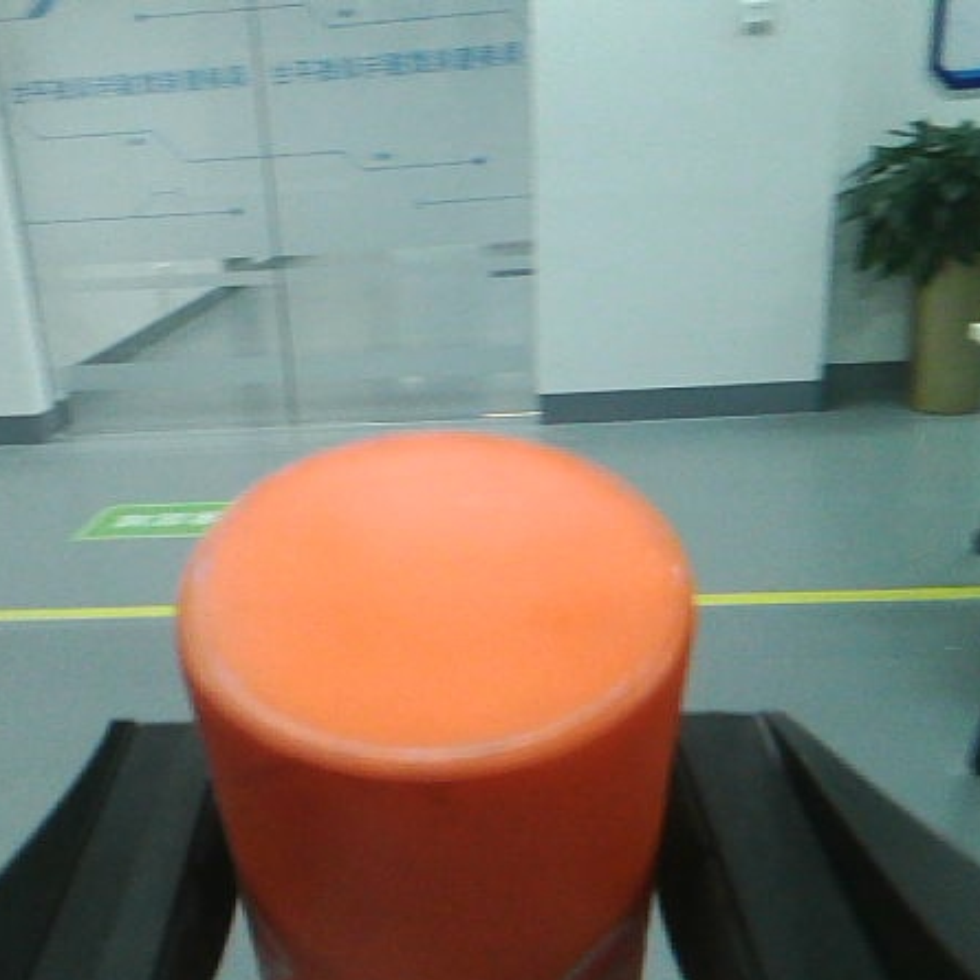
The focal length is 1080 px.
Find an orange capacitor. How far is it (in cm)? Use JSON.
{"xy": [434, 705], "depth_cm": 7.9}
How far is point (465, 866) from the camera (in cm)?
8.0
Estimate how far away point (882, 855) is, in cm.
8.1
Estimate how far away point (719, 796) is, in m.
0.093
